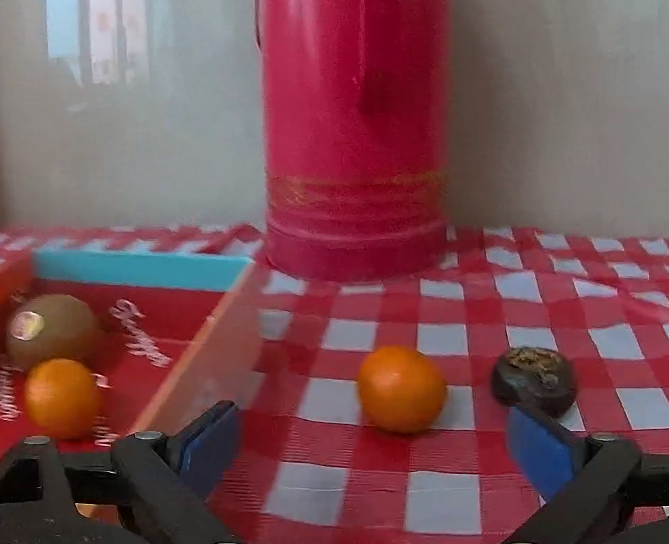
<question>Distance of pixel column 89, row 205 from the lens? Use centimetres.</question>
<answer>57.1 centimetres</answer>
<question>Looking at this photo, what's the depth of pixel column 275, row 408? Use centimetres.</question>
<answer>25.1 centimetres</answer>
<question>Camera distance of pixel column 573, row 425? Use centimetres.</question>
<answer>22.3 centimetres</answer>
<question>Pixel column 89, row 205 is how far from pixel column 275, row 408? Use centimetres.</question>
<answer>44.7 centimetres</answer>
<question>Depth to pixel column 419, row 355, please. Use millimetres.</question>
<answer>228 millimetres</answer>
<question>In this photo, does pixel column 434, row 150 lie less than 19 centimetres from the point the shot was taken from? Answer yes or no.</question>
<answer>no</answer>
